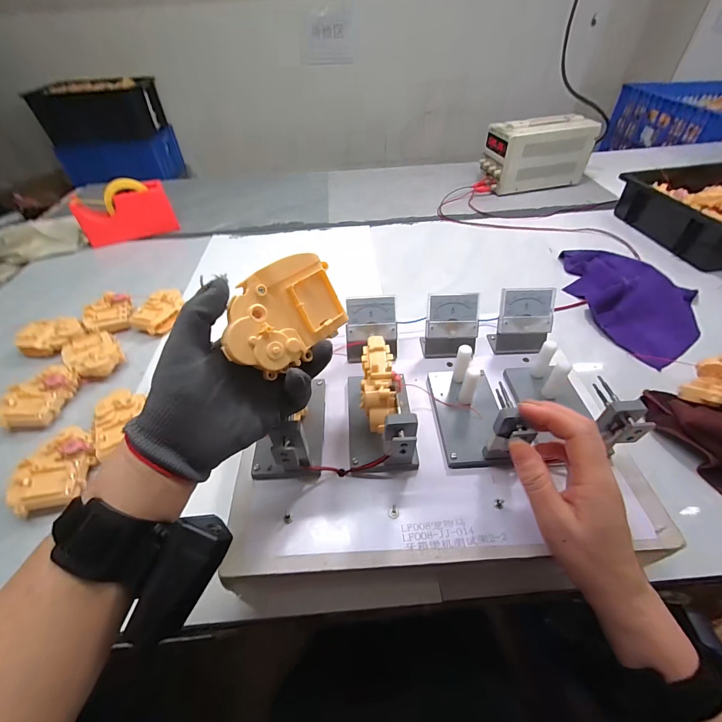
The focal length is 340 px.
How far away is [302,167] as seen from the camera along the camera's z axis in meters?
2.316

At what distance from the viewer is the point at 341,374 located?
1.410 ft

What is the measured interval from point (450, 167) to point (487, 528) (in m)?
1.069

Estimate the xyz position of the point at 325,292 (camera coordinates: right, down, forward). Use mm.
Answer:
(-28, -54, 269)

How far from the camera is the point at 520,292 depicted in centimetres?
42.4

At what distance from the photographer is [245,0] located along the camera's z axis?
1.772m

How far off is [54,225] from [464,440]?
3.292 feet

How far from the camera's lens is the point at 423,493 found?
327 millimetres

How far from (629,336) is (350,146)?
7.155ft

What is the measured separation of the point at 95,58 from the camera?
1.817 meters

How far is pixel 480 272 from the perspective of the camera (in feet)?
2.407

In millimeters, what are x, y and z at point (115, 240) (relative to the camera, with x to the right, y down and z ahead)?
(-582, -287, 807)

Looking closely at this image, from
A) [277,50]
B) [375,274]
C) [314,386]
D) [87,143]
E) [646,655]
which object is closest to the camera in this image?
[646,655]

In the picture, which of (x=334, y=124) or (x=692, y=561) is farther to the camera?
(x=334, y=124)

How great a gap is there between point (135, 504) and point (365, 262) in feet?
2.063

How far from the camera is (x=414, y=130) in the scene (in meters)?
2.105

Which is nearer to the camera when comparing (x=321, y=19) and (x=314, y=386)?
(x=314, y=386)

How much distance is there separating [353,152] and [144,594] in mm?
2506

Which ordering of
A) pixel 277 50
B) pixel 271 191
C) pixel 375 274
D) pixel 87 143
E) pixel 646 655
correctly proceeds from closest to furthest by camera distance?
1. pixel 646 655
2. pixel 375 274
3. pixel 271 191
4. pixel 87 143
5. pixel 277 50

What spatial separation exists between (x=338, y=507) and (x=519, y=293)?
328mm

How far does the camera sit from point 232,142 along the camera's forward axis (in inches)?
86.36

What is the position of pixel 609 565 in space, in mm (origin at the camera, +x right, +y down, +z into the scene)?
(170, 140, 232)

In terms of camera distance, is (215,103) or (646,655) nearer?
(646,655)
